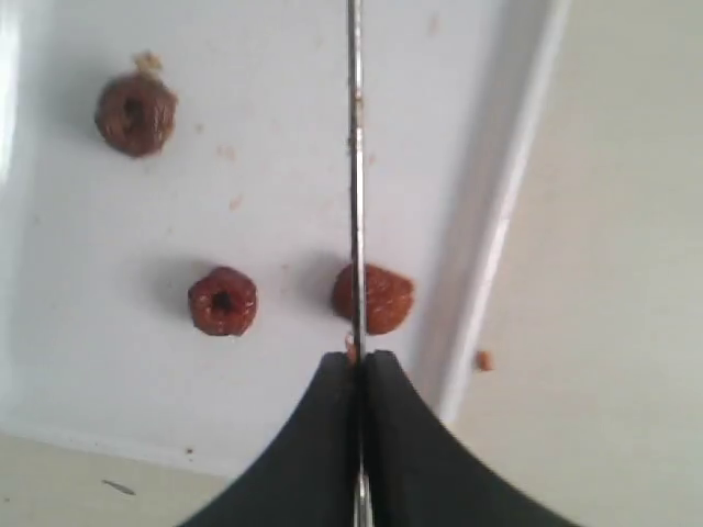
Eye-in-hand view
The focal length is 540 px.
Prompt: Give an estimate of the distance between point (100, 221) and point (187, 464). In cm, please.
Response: ~10.3cm

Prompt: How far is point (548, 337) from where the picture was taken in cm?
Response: ~22.1cm

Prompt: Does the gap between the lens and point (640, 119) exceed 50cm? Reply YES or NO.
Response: NO

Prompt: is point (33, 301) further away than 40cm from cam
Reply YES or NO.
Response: NO

